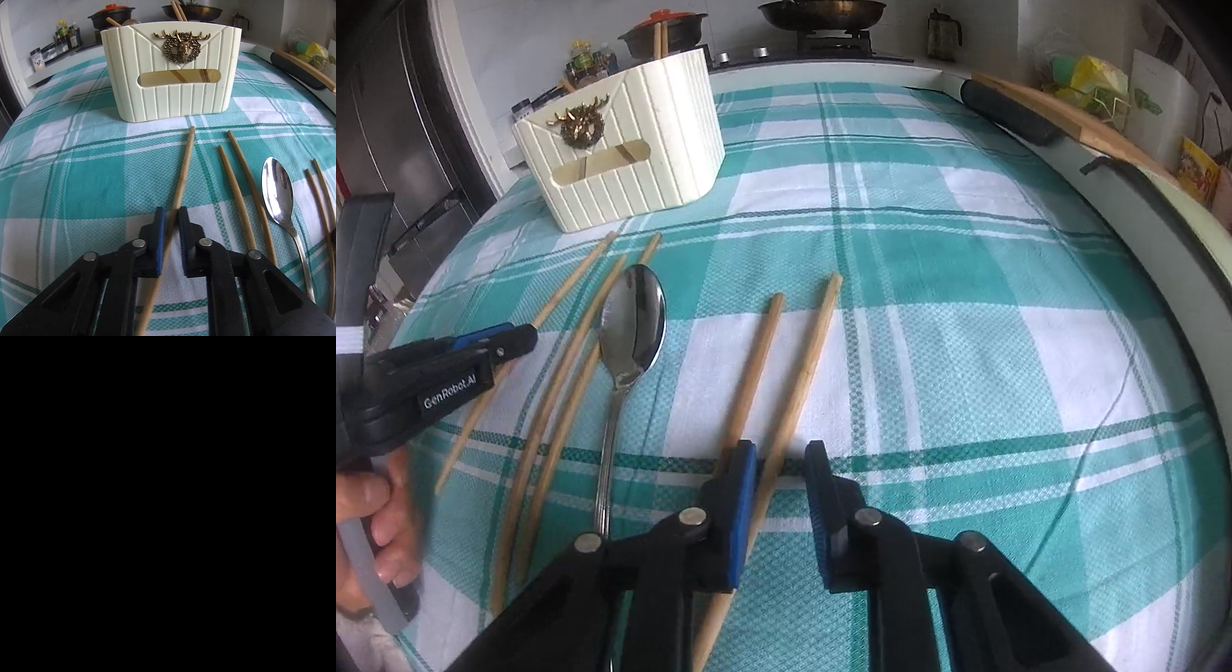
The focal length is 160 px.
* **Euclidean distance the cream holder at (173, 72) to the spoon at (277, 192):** 6.3 inches
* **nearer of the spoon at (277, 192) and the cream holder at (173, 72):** the spoon
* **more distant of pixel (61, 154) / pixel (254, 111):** pixel (254, 111)
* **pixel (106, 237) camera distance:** 4.6 inches
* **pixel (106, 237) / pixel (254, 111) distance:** 10.2 inches
